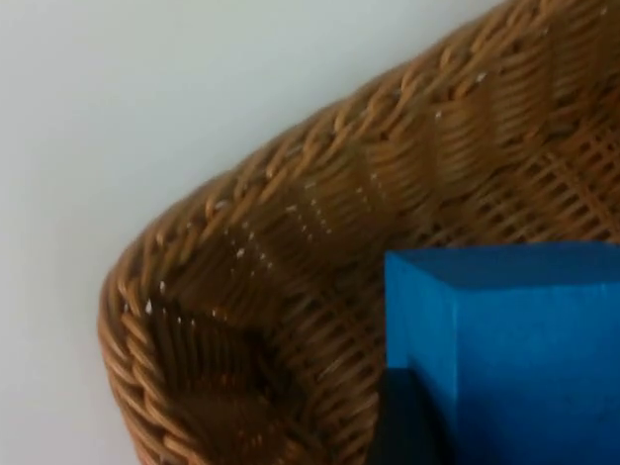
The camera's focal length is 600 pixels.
Q: Depth reading at the blue cube at (517, 353)? Tell me briefly.
A: From the lens, the blue cube at (517, 353) is about 90 millimeters away.
Q: Work out which of pixel (607, 428) and pixel (298, 400) is closer to the camera. Tell me briefly.
A: Between pixel (607, 428) and pixel (298, 400), the lens is nearest to pixel (607, 428).
Q: Estimate how far from the lens pixel (570, 335) is. Tell me briefly.
A: Pixel (570, 335) lies at roughly 90 millimeters from the camera.
Q: What's the z-distance of pixel (64, 157) from the camera? Tell me briefly.
A: The range from the camera to pixel (64, 157) is 247 millimeters.
Q: distance from pixel (298, 400) to the blue cube at (517, 353)? Tell me briefly.
A: Between pixel (298, 400) and the blue cube at (517, 353), the distance is 124 millimeters.
